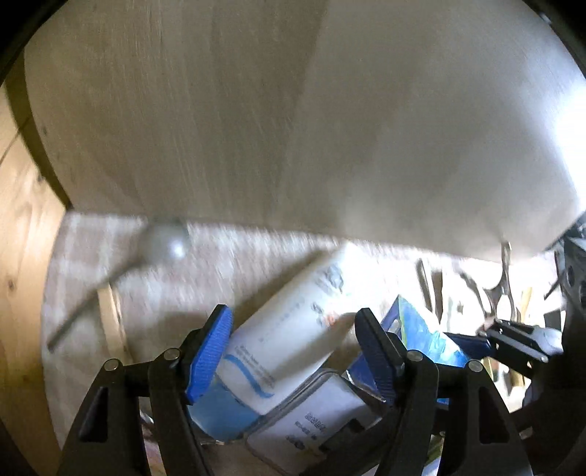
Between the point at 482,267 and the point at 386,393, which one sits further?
the point at 482,267

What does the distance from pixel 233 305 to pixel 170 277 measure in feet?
0.138

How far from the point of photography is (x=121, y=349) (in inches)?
3.80

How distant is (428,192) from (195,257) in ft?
0.450

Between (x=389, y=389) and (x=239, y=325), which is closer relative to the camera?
(x=389, y=389)

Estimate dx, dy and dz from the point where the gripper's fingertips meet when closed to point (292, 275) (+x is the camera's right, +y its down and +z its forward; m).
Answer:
(0.000, -0.018, 0.003)

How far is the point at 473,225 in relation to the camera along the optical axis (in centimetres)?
12.9

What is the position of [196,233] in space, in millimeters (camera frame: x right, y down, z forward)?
(-61, -9, 133)

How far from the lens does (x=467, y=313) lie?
0.150m

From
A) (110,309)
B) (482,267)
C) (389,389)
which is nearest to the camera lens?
(389,389)

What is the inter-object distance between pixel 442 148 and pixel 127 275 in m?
0.181

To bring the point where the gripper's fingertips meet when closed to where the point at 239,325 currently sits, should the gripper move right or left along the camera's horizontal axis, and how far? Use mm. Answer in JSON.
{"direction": "left", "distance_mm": 30}

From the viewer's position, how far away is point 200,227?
0.135 meters

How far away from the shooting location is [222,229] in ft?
0.451

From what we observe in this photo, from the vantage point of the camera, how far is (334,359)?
0.122 metres

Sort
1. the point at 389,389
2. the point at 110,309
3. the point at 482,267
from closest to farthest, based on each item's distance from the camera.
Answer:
the point at 389,389
the point at 110,309
the point at 482,267

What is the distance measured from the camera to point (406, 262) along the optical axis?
152 mm

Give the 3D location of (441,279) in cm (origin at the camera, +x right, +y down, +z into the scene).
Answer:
(12.3, 2.7, 15.6)

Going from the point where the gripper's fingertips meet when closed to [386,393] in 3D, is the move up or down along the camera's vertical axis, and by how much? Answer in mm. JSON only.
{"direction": "down", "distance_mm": 19}

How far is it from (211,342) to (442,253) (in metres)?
0.185

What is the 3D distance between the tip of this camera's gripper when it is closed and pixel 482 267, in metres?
0.207

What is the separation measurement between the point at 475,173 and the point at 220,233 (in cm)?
15.3

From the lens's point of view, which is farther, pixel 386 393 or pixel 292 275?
pixel 292 275

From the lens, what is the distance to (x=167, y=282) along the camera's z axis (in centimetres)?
11.8

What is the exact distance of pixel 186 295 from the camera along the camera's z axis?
118mm

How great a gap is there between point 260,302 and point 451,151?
12.5cm

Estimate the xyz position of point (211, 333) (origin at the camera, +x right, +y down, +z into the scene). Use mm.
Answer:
(-35, 36, 86)
